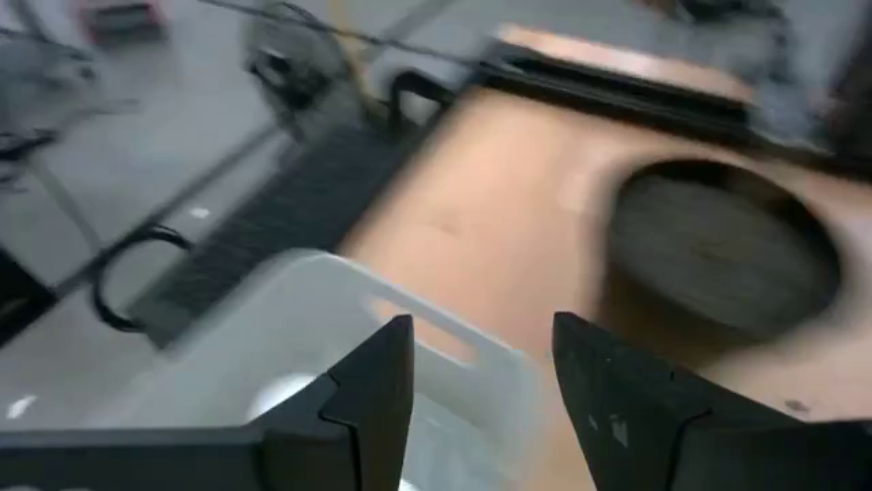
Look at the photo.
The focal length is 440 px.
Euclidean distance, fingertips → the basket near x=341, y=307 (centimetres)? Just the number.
12.7
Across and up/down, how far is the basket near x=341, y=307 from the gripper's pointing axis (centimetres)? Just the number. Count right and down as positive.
-6.0, 4.7
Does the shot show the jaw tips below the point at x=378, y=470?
no
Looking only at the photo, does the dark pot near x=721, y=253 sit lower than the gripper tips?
no
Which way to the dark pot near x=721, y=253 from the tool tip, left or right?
right
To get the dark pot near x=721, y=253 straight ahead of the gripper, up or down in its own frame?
down
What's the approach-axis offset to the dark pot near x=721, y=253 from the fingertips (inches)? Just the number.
4.3
